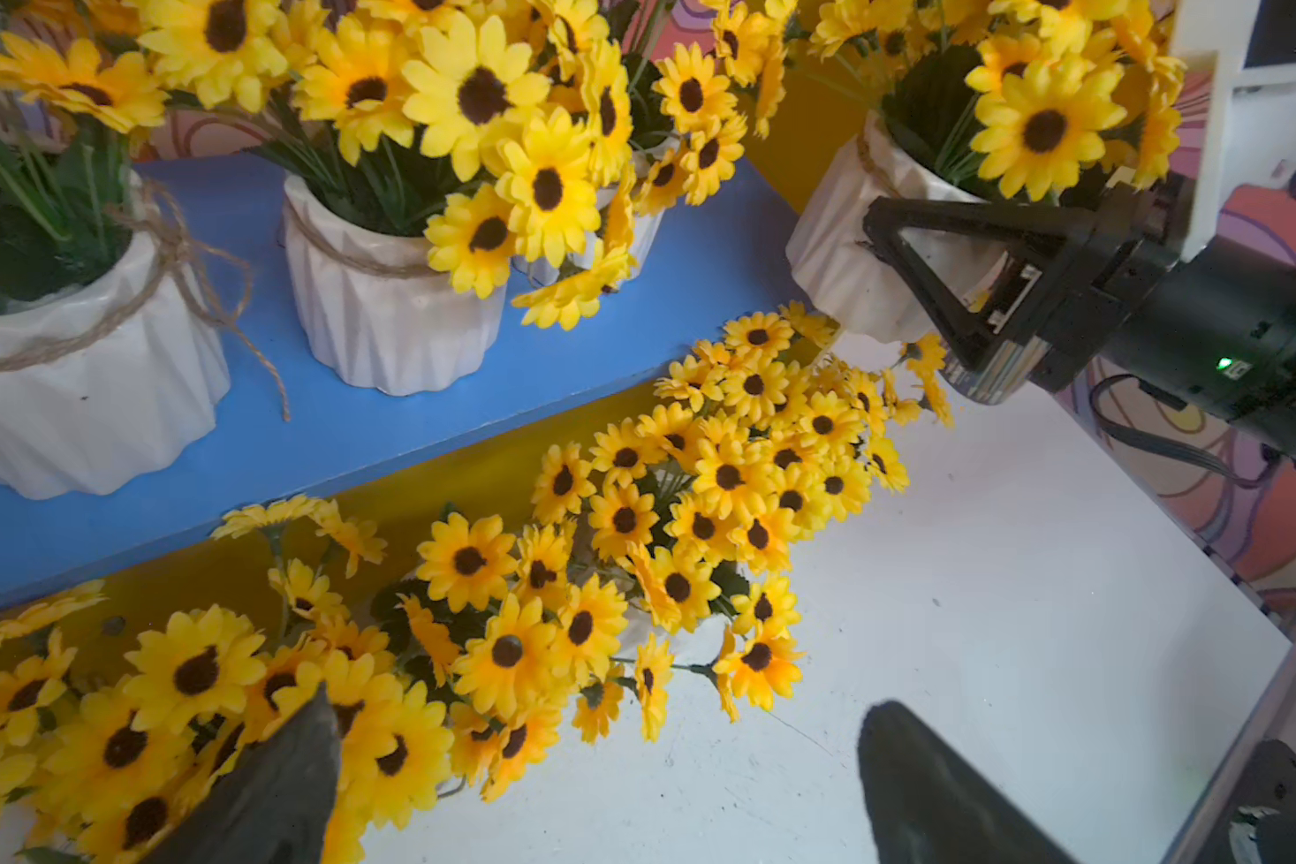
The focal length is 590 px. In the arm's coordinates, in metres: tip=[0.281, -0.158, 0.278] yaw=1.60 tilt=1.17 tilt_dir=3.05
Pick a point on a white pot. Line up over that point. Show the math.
White pot: pixel (401, 334)
Spot straight below the gripper: (458, 857)
Gap right in the image: about -0.058 m
Gap up in the image: about 0.146 m
Image right, in the arm's axes = (cos(yaw), sin(yaw)) = (cos(1.60), sin(1.60)) = (-0.029, 1.000)
Image up, in the arm's axes = (-sin(yaw), cos(yaw)) = (-1.000, -0.029)
Move = gap right * image right + gap up * image up = -0.058 * (-0.029, 1.000) + 0.146 * (-1.000, -0.029) = (-0.144, -0.062) m
Target = tip + move = (0.281, -0.158) + (-0.144, -0.062) = (0.137, -0.220) m
Distance to move = sqrt((-0.144)^2 + (-0.062)^2) = 0.157 m
Already lined up (within 0.02 m)? 0.157 >= 0.02, so no
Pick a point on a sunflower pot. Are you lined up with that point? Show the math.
Sunflower pot: pixel (83, 419)
Spot straight below the gripper: (458, 857)
Gap right in the image: about -0.141 m
Gap up in the image: about 0.090 m
Image right, in the arm's axes = (cos(yaw), sin(yaw)) = (cos(1.60), sin(1.60)) = (-0.029, 1.000)
Image up, in the arm's axes = (-sin(yaw), cos(yaw)) = (-1.000, -0.029)
Move = gap right * image right + gap up * image up = -0.141 * (-0.029, 1.000) + 0.090 * (-1.000, -0.029) = (-0.086, -0.144) m
Target = tip + move = (0.281, -0.158) + (-0.086, -0.144) = (0.195, -0.302) m
Distance to move = sqrt((-0.086)^2 + (-0.144)^2) = 0.168 m
Lined up (within 0.02 m)? 0.168 >= 0.02, so no
